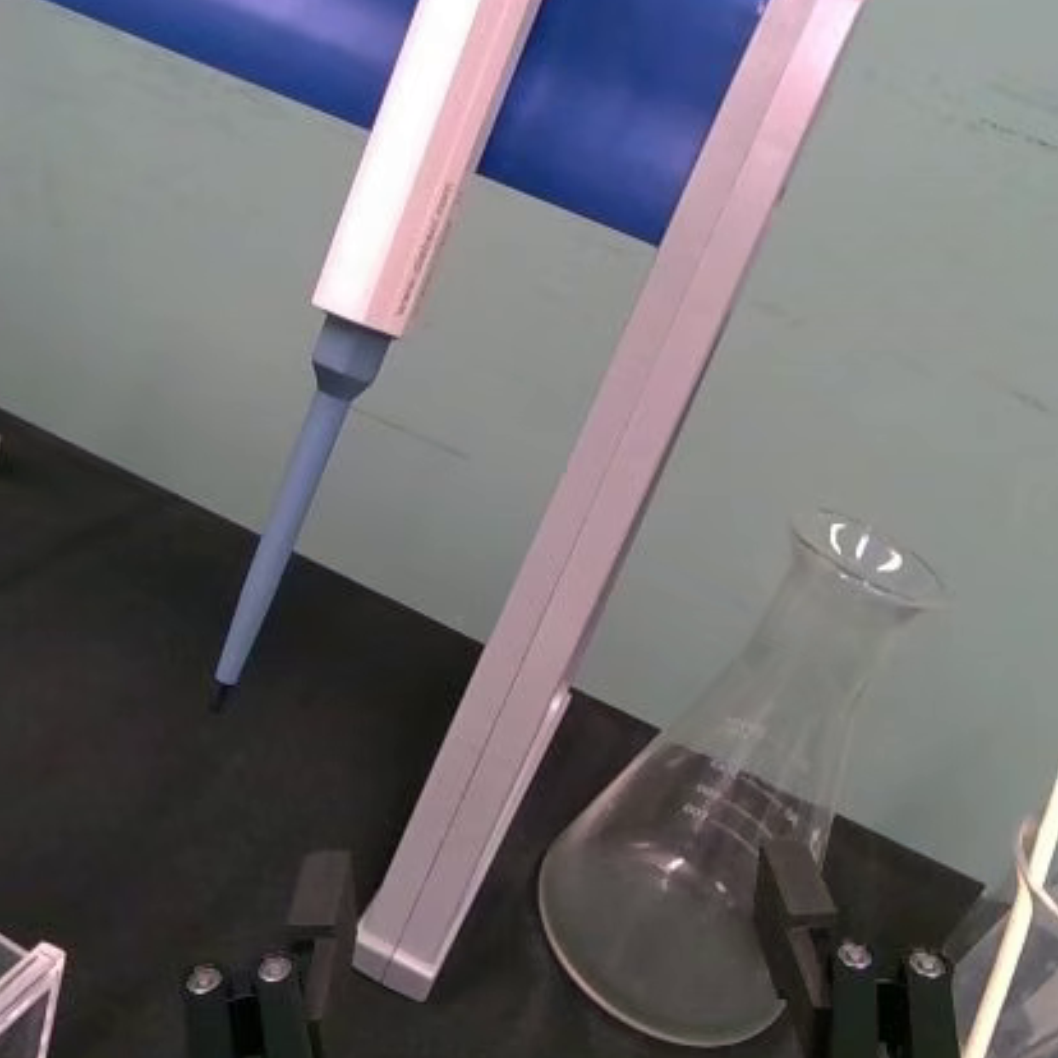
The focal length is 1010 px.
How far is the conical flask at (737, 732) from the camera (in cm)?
28.7
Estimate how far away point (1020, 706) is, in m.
0.631
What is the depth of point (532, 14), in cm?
23.0
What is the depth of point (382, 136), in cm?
22.2
